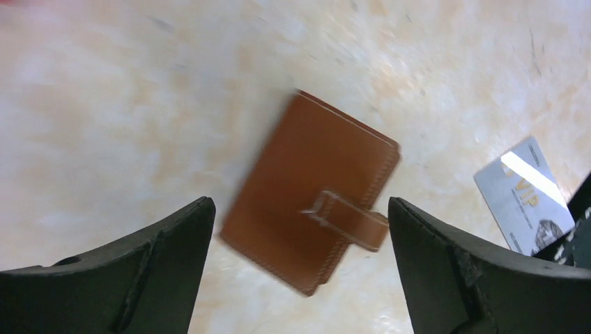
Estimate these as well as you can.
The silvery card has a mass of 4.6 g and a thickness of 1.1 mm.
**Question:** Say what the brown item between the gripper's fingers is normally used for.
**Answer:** holding cards

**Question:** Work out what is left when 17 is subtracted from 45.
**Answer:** Subtracting 17 from 45 leaves 28.

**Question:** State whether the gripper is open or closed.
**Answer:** The gripper is open.

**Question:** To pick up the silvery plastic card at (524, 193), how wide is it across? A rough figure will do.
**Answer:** 2 inches.

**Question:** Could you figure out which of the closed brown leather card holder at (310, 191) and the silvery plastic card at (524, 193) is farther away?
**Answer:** The silvery plastic card.

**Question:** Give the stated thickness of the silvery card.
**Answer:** 1.1 mm

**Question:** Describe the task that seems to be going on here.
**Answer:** The gripper seems to be about to pick up the brown leather holder from the floral surface.

